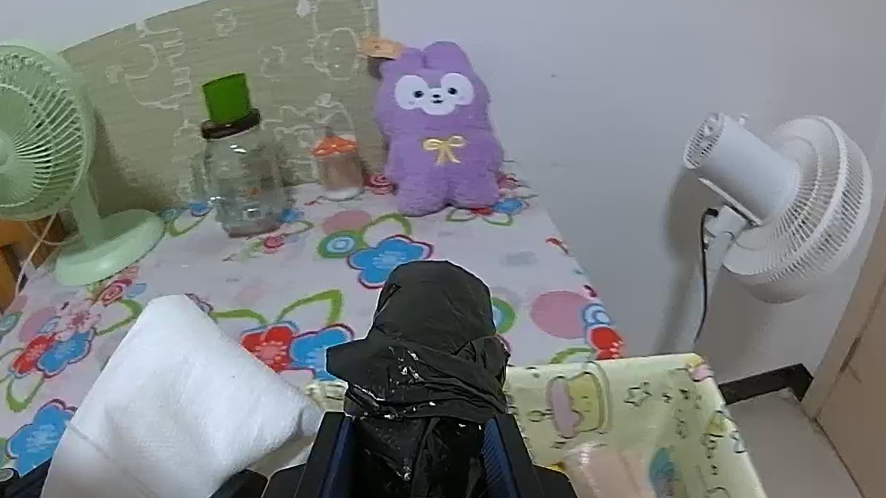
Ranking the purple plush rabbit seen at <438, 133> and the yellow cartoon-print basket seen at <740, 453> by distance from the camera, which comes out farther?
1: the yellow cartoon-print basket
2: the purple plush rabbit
2: the purple plush rabbit
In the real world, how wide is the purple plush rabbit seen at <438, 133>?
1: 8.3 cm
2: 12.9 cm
2: 12.9 cm
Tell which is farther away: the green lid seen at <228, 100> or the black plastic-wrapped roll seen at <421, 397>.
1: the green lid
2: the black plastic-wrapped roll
1: the green lid
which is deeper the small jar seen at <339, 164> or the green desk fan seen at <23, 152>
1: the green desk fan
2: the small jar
2: the small jar
